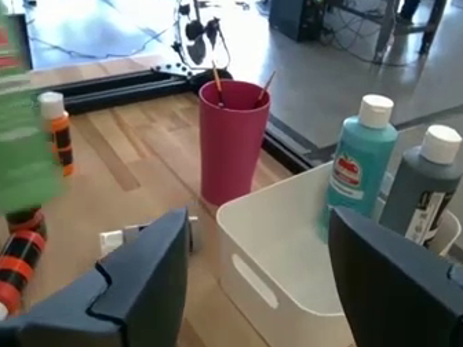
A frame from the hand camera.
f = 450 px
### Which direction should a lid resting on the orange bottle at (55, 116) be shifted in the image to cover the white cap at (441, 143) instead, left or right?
Right

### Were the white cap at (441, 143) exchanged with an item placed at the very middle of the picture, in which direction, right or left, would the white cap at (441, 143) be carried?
Left

